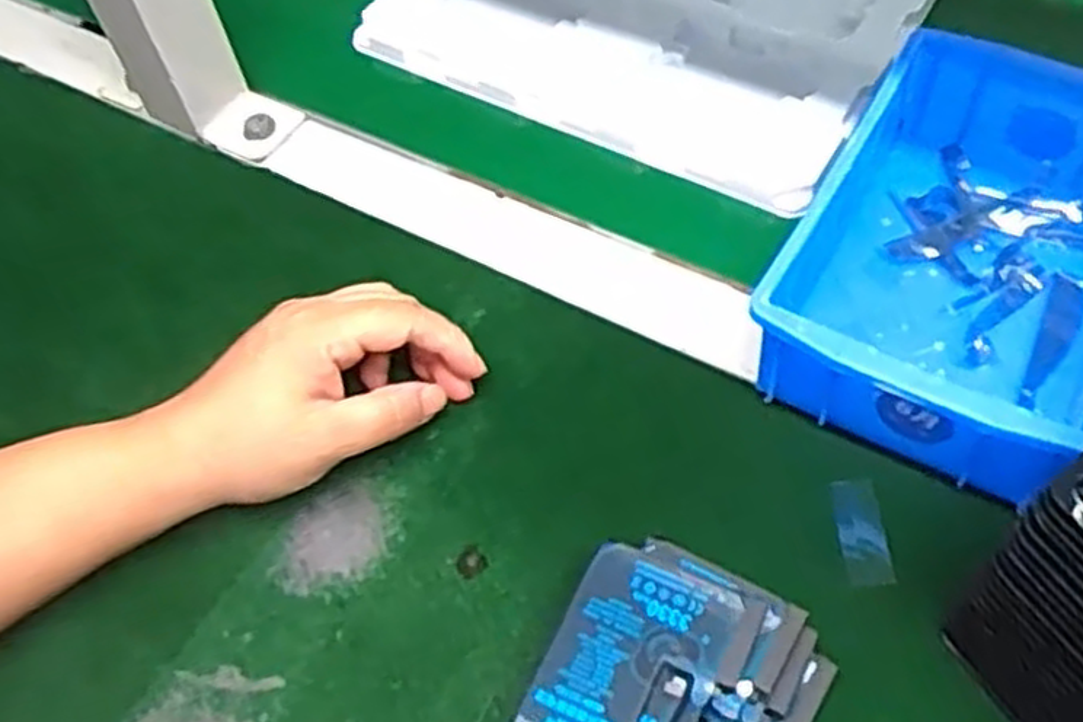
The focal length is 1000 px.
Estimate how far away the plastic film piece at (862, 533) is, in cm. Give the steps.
Opposite edges: (850, 480), (872, 587)
True span ≈ 4.2 cm
Span in pixels = √((872 - 850)² + (587 - 480)²) = 109 px
Depth = focal length × true span / span in pixels = 1000 × 4.2 / 109 = 38.5 cm
